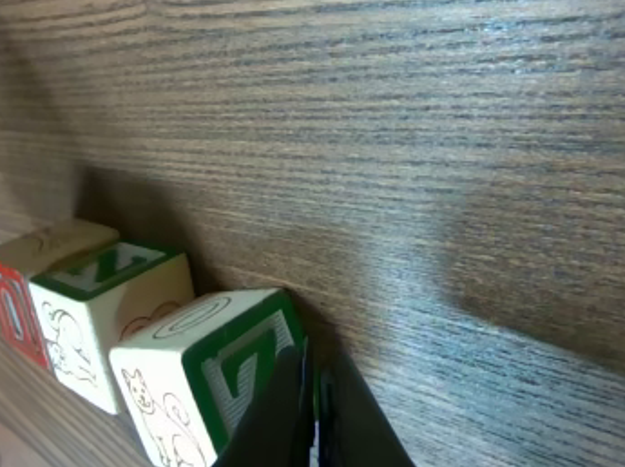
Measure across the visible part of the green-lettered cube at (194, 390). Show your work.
Real size ≈ 4.1 cm
Endpoints: (134, 423), (302, 332)
Apparent size = √((302 - 134)² + (423 - 332)²) = 191 px
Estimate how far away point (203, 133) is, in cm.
13.3
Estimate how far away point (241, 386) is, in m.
0.12
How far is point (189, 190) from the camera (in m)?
0.14
